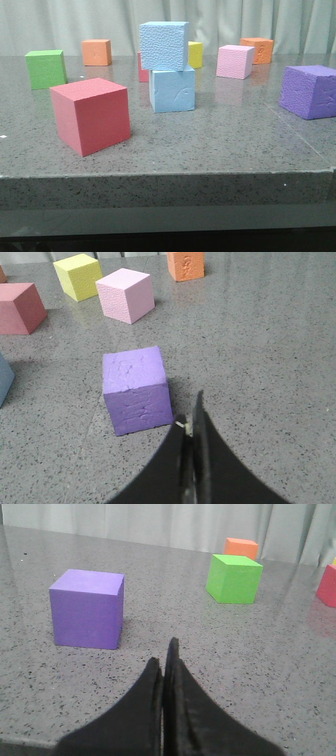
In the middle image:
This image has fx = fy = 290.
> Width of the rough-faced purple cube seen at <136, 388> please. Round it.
6 cm
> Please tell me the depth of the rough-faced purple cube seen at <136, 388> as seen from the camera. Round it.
26 cm
